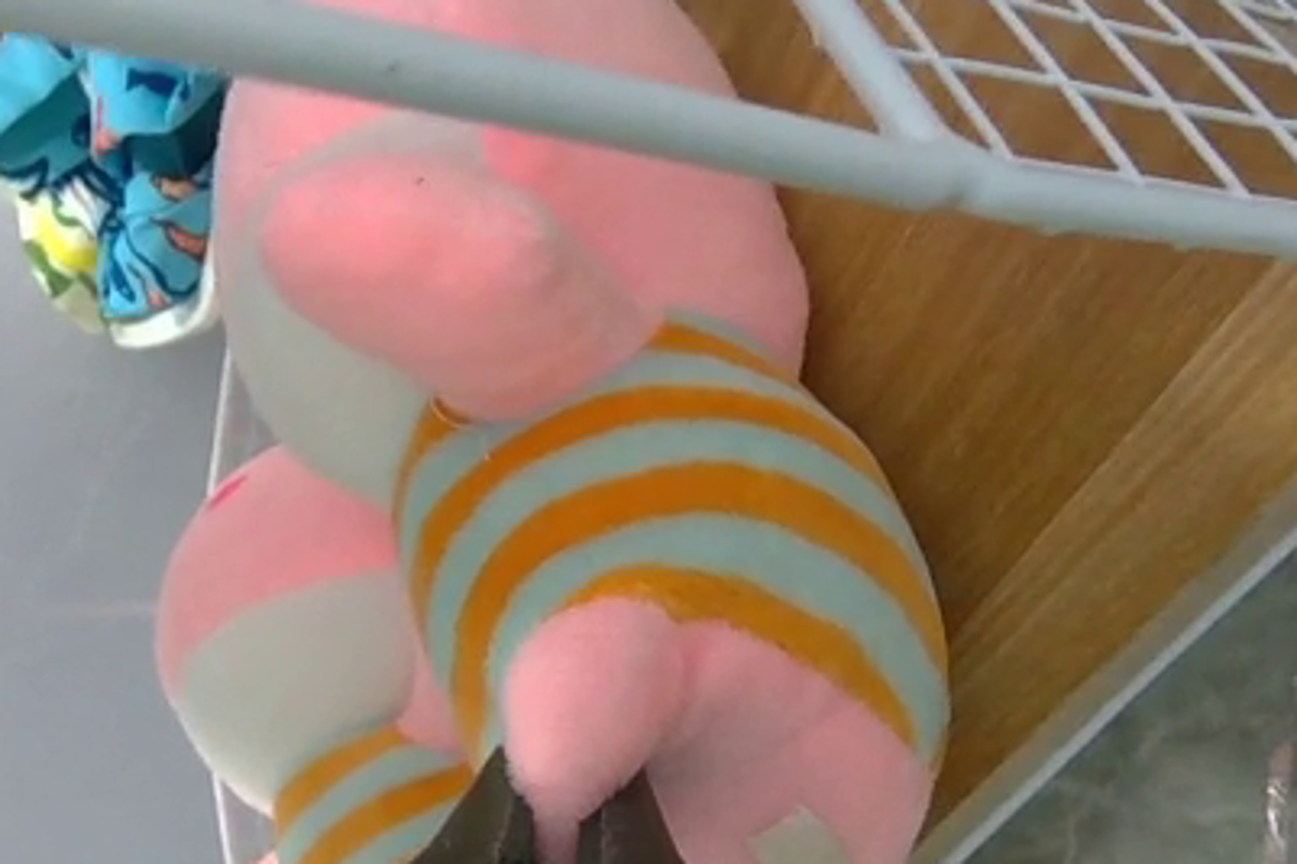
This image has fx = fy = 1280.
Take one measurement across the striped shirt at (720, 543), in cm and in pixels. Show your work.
True span: about 7.2 cm
Opposite edges: (402, 543), (916, 543)
Apparent span = 916 - 402 = 514 px
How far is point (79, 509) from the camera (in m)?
0.589
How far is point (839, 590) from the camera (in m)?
0.150
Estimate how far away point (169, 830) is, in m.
0.627
